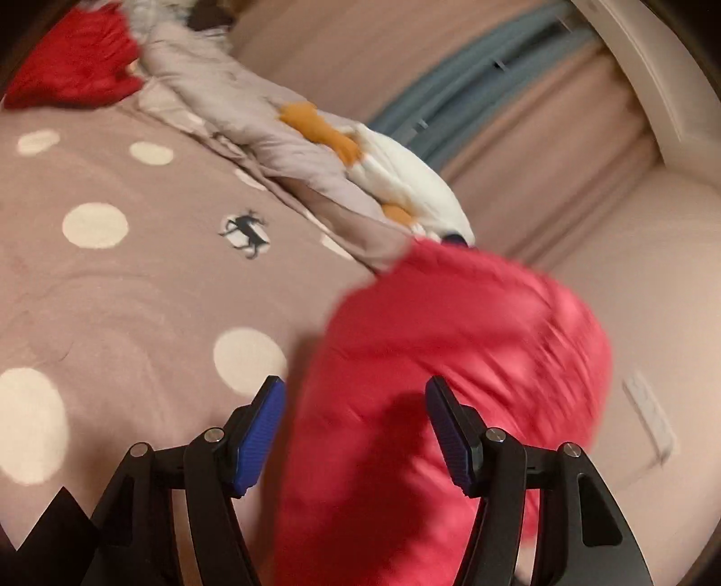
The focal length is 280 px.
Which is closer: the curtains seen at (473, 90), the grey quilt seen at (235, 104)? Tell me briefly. The grey quilt, it seems.
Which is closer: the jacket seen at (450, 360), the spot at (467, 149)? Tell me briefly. The jacket seen at (450, 360), it seems.
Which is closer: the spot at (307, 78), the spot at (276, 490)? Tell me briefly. The spot at (276, 490), it seems.
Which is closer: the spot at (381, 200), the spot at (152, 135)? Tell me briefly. The spot at (152, 135), it seems.
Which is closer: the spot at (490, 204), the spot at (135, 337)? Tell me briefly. The spot at (135, 337), it seems.
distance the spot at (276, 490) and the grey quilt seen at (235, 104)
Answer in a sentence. It comes to 67.3 cm.
